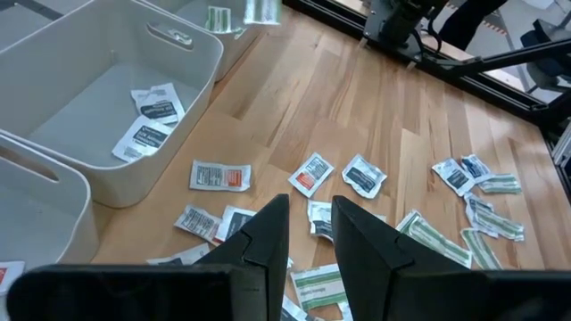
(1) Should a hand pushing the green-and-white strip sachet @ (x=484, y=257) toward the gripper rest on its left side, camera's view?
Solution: no
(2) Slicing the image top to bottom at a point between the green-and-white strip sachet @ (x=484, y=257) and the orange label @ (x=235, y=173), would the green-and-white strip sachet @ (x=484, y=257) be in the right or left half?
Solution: right
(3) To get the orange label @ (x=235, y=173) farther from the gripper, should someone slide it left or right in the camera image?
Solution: left
